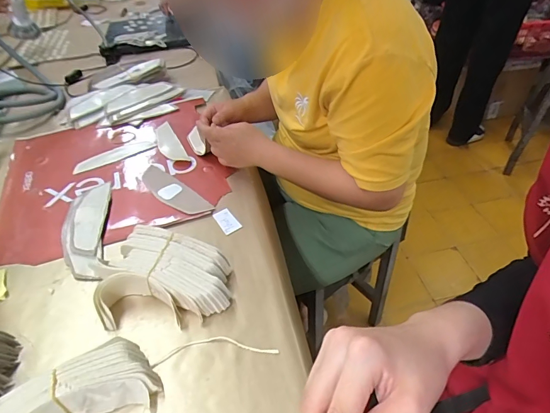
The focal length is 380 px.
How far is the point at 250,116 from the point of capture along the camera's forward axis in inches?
30.47

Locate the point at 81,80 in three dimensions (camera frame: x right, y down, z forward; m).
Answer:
(-0.524, -0.340, 1.033)

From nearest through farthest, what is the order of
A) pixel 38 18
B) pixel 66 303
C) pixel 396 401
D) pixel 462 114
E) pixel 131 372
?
pixel 396 401 < pixel 131 372 < pixel 66 303 < pixel 38 18 < pixel 462 114

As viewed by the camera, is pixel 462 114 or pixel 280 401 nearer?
pixel 280 401

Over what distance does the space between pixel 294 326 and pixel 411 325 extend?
210 mm

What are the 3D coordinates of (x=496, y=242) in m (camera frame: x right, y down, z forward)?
(0.811, 0.132, 1.393)

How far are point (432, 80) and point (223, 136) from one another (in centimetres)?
32.2

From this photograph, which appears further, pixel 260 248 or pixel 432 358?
pixel 260 248

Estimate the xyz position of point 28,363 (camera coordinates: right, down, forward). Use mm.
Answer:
(-289, 184, 447)

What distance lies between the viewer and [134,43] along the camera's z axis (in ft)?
3.94

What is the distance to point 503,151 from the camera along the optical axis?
183.1 centimetres

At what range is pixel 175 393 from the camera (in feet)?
1.36

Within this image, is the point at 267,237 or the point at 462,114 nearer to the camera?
the point at 267,237

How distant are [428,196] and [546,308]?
1.46m

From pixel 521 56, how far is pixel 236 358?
1.98 metres

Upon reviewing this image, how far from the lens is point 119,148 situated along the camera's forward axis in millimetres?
768

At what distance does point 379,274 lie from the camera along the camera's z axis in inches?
42.62

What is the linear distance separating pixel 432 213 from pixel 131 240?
133.0cm

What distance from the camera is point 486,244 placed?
4.599 ft

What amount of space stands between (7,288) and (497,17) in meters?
1.84

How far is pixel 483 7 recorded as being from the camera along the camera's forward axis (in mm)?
1569

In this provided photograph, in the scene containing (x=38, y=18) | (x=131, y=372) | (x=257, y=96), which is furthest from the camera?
(x=38, y=18)

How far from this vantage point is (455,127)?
73.85 inches
